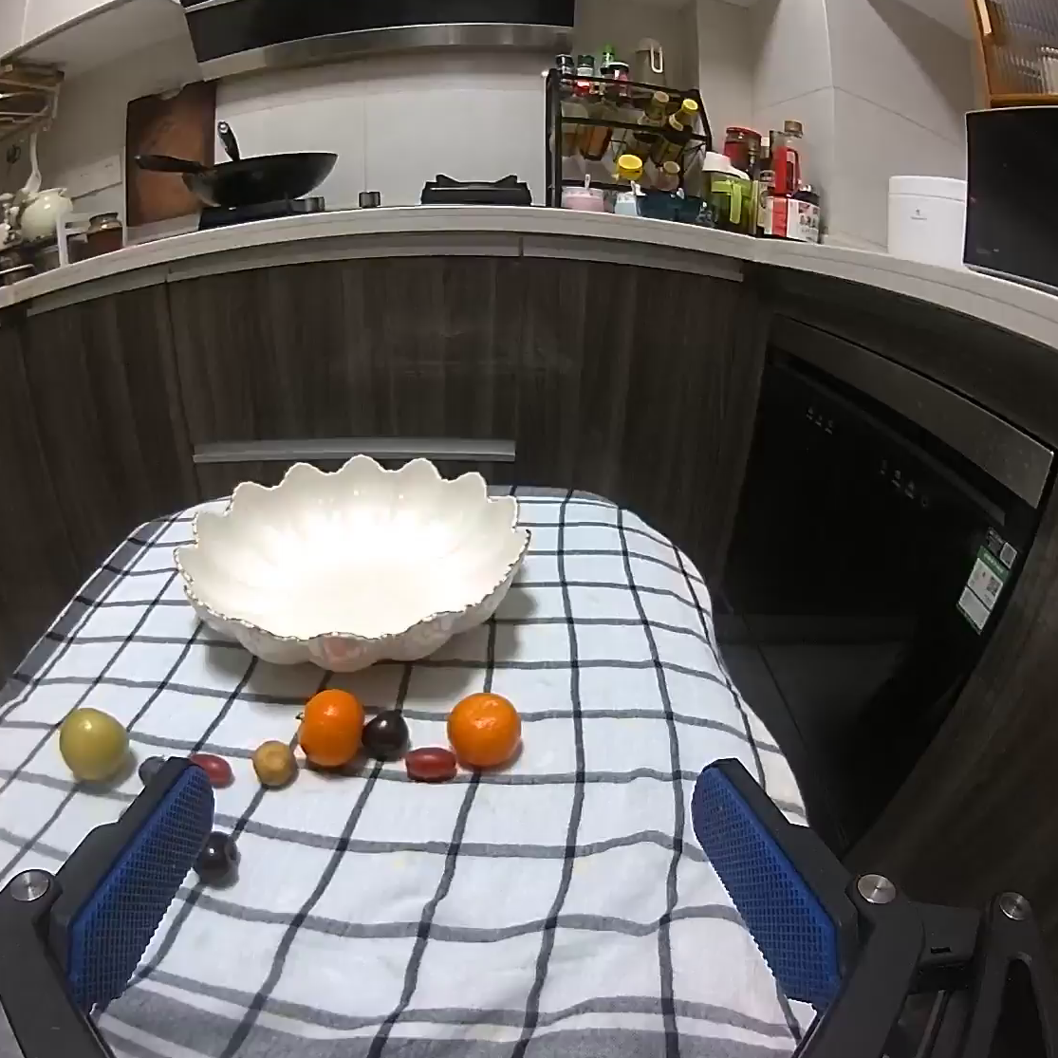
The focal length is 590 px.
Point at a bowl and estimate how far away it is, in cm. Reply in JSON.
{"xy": [358, 565], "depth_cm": 52.6}
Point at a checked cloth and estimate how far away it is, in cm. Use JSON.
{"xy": [516, 963], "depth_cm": 21.7}
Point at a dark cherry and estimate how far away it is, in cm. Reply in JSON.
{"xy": [384, 736], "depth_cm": 33.7}
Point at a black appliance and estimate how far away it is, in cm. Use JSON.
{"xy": [890, 501], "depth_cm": 48.8}
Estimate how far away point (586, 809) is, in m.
0.30
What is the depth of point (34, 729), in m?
0.34
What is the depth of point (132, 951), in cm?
6.6
